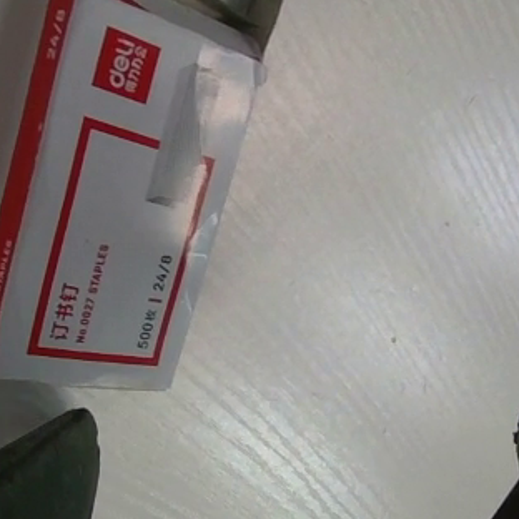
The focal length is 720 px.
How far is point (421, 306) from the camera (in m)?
0.22
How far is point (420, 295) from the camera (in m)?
0.21
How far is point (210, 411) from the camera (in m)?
0.18
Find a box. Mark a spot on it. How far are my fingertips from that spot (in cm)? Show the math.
Where the fingertips would meet: at (306, 425), depth ≈ 14.9 cm
Box: at (142, 87), depth ≈ 12.6 cm
Forward = object depth - fingertip depth = 12.6 - 14.9 = -2.3 cm
Right of the fingertips ≈ -2.9 cm
Down from the fingertips ≈ -6.2 cm
Distance = √(forward² + right² + down²) = √((-2.3)² + (-2.9)² + (-6.2)²) = 7.2 cm
